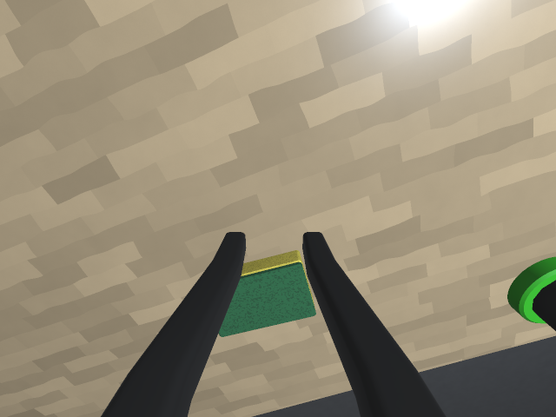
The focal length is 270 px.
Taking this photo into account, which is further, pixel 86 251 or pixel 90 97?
pixel 86 251

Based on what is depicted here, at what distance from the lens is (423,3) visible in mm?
204

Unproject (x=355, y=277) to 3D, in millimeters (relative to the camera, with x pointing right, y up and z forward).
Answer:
(92, -82, 314)

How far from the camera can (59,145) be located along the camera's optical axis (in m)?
0.24

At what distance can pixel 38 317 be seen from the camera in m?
0.32

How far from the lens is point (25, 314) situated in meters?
0.32

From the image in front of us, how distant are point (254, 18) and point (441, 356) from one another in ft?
1.55

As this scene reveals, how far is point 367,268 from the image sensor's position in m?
0.31

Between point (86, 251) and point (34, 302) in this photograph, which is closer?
point (86, 251)

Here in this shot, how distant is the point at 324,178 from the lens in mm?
260

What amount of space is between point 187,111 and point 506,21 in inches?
10.57

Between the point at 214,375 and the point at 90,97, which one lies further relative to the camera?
the point at 214,375

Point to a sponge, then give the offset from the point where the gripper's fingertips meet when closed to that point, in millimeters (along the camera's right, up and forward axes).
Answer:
(269, 294), offset (-7, -76, 157)

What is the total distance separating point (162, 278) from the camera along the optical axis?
304mm

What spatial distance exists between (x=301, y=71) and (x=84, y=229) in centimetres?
26.2

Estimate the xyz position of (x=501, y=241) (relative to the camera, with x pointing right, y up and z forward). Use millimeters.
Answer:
(253, -38, 300)

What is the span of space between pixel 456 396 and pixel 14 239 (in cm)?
258.6

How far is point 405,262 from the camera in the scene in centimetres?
30.8
